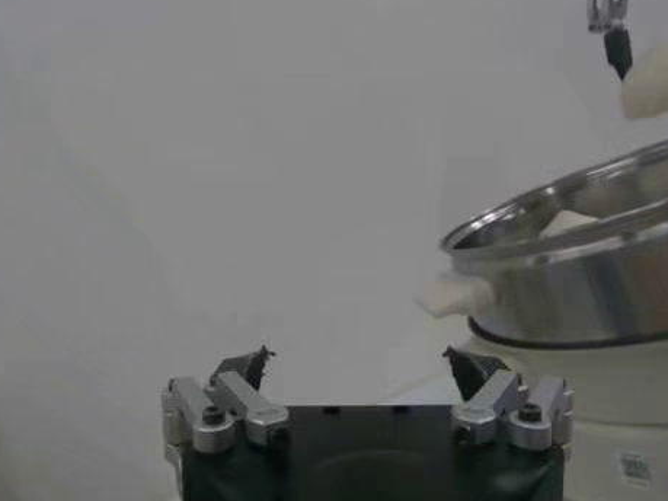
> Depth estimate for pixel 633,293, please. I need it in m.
Around 0.252m.
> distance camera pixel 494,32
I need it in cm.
It's 66.9cm away.
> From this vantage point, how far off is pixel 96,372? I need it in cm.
Roughly 63.0cm from the viewpoint.
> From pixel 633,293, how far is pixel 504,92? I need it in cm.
Just about 50.1cm.
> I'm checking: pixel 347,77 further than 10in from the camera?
Yes.
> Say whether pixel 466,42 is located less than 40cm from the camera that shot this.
No.
